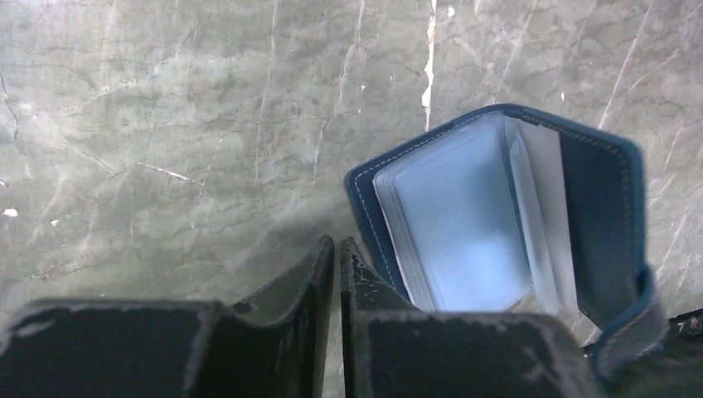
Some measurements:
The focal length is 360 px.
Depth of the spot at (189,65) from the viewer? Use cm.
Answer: 11.9 cm
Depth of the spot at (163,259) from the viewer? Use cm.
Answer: 12.9 cm
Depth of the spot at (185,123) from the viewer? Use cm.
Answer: 12.2 cm
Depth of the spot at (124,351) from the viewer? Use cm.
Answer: 3.1 cm
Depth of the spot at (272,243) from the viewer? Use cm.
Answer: 14.3 cm
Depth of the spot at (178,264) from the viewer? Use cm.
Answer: 13.2 cm
